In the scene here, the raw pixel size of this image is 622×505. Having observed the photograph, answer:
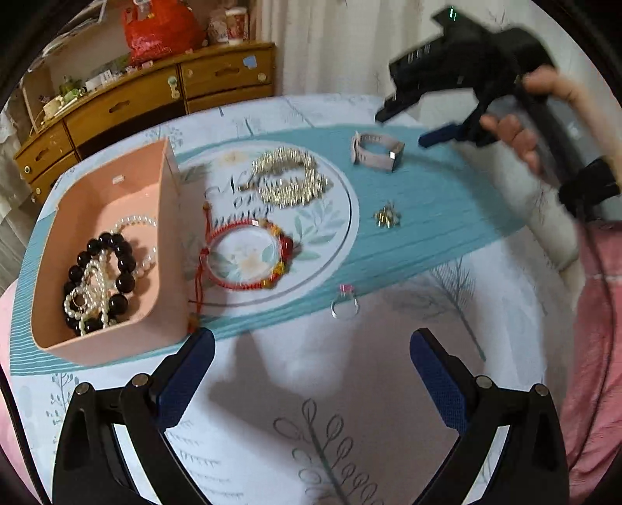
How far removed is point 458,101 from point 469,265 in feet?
0.901

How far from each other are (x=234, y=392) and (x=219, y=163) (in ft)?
0.706

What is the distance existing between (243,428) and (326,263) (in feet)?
0.393

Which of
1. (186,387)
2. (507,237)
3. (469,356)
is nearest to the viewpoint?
(186,387)

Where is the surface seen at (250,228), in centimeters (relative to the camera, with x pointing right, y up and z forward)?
(-4.6, 2.7, 17.9)

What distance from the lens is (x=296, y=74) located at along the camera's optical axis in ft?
1.872

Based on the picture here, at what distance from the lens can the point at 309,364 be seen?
0.422 ft

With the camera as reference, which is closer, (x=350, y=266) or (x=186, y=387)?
(x=186, y=387)

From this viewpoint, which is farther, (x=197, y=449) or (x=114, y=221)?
(x=114, y=221)

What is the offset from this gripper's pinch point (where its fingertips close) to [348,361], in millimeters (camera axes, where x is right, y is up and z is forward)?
(23, -23, 1)

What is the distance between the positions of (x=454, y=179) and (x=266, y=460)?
0.330 meters

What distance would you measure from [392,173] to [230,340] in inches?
8.73

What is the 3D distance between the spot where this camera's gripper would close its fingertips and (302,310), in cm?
1.8

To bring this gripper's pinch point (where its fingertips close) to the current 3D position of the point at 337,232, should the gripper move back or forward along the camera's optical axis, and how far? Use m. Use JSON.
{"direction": "forward", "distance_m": 0.052}

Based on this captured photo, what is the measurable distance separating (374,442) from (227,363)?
9.8cm

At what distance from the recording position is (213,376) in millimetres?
120

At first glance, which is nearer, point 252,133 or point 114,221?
point 114,221

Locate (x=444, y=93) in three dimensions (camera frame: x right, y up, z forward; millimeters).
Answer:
(215, 272, 263)

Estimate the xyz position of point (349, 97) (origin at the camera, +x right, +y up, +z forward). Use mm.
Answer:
(75, 315, 370)

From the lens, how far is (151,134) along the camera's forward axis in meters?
0.271

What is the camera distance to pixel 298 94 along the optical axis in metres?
0.619

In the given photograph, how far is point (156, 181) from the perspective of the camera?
19.9cm

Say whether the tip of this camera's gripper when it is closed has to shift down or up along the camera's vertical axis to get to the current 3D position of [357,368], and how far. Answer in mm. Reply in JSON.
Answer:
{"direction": "down", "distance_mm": 27}

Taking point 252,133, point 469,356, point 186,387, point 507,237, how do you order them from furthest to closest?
point 252,133 > point 507,237 > point 469,356 > point 186,387

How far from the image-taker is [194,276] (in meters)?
0.153

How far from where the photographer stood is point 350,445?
0.104 meters

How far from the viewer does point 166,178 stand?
0.155 metres
